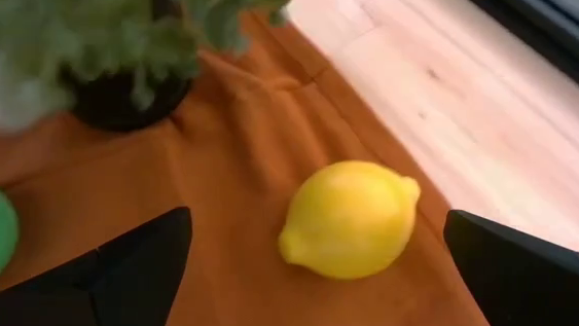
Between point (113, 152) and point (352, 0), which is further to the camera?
point (352, 0)

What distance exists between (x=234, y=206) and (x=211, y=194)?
0.038 feet

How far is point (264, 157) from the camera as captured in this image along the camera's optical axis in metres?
0.15

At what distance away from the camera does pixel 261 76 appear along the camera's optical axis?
17.4 centimetres

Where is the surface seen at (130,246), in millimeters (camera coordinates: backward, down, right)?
(-74, 19, -36)

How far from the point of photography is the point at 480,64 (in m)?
0.20

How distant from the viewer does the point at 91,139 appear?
15.3cm

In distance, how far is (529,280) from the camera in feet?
0.25

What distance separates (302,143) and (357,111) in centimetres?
3.6

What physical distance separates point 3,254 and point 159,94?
0.09 metres

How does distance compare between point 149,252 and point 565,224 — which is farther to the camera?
point 565,224

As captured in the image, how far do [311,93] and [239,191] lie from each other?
0.07 m

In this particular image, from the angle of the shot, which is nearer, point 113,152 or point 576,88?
point 113,152

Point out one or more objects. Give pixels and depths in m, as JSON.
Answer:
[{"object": "orange cloth", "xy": [234, 184], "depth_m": 0.148}, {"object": "yellow lemon", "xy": [349, 218], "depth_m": 0.117}]

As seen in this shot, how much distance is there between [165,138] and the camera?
155 mm

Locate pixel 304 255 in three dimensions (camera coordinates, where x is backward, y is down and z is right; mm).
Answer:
(-120, 33, 5)

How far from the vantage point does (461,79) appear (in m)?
0.19

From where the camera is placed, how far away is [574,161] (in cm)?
17.3
